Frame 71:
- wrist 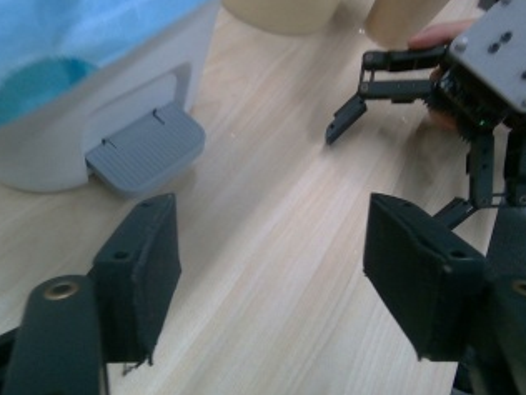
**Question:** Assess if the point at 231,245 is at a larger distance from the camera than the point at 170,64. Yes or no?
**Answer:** yes

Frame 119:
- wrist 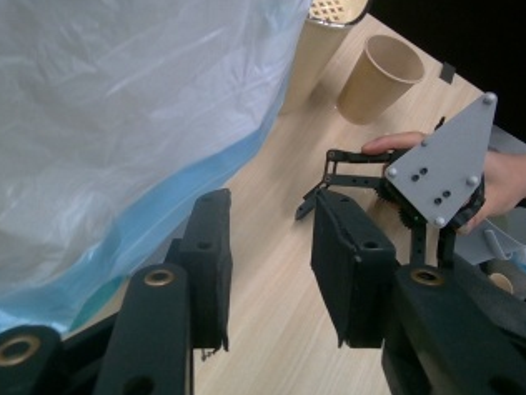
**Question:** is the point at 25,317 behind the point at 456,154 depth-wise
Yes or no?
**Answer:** no

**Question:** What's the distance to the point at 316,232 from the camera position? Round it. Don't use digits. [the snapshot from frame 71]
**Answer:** twenty-six centimetres

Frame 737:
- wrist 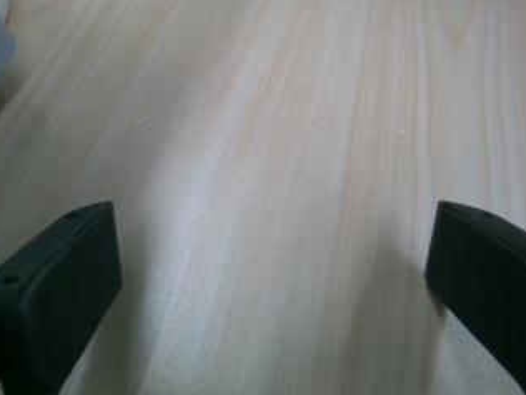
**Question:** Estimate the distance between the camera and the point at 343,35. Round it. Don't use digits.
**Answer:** fifteen centimetres

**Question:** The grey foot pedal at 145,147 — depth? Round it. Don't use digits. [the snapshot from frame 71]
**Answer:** twenty-one centimetres

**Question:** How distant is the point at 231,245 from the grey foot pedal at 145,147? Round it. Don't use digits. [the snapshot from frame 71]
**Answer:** eight centimetres

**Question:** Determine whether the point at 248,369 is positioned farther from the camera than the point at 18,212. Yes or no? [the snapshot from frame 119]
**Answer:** yes

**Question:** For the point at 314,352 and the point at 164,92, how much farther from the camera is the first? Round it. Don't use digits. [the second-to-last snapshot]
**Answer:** eighteen centimetres

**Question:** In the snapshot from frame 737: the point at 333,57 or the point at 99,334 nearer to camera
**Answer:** the point at 99,334

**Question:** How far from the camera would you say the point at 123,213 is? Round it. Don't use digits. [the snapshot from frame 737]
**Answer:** eleven centimetres

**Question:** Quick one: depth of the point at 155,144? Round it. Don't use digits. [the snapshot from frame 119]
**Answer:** thirteen centimetres

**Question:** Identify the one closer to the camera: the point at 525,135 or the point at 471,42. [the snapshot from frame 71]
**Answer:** the point at 471,42

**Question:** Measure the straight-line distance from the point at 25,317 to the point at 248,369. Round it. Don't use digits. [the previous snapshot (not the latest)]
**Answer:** twenty centimetres

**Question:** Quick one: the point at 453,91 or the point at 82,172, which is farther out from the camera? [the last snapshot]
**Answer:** the point at 453,91

